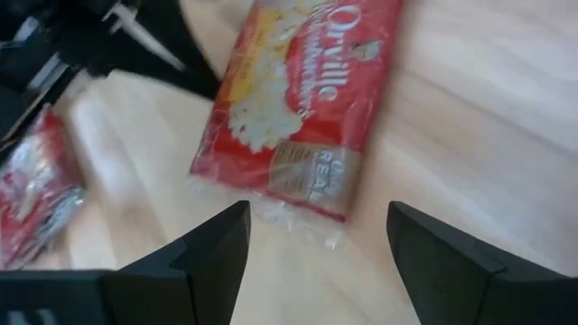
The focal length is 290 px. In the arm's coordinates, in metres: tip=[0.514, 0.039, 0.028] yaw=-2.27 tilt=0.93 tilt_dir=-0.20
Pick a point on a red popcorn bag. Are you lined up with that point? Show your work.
Red popcorn bag: pixel (41, 189)
Going straight down, the gripper lands at: (349, 226)
Gap right in the image ≈ -0.268 m
Gap up in the image ≈ 0.055 m
Image right, in the arm's axes = (cos(yaw), sin(yaw)) = (cos(-2.27), sin(-2.27)) = (-0.644, -0.765)
Image up, in the arm's axes = (-sin(yaw), cos(yaw)) = (0.765, -0.644)
Move = gap right · image right + gap up · image up = -0.268 · (-0.644, -0.765) + 0.055 · (0.765, -0.644) = (0.215, 0.170) m
Goal = tip + move = (0.514, 0.039) + (0.215, 0.170) = (0.729, 0.209) m
Distance to move = √(0.215² + 0.170²) = 0.274 m
Lined up (within 0.02 m)? 0.274 ≥ 0.02, so no
